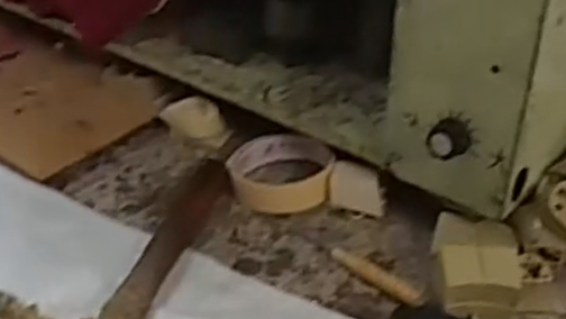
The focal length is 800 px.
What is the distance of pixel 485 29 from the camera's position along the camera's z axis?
49.2 cm

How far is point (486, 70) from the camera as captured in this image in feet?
1.65

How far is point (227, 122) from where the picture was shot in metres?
0.71

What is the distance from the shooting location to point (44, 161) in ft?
2.23

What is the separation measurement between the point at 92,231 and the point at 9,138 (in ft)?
0.53

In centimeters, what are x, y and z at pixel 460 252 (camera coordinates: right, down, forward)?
(11.3, 5.9, 50.0)

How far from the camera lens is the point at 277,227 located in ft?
1.99

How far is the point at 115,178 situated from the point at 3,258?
129 mm

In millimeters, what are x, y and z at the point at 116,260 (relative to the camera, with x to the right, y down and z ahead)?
(-119, 72, 566)

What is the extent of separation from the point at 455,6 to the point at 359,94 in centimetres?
17.5

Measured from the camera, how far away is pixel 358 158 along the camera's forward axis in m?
0.61

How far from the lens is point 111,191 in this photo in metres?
0.64

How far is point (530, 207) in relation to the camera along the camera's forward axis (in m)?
0.56

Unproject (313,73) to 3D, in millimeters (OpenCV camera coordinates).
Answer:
(27, -73, 693)

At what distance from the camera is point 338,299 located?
53.5cm
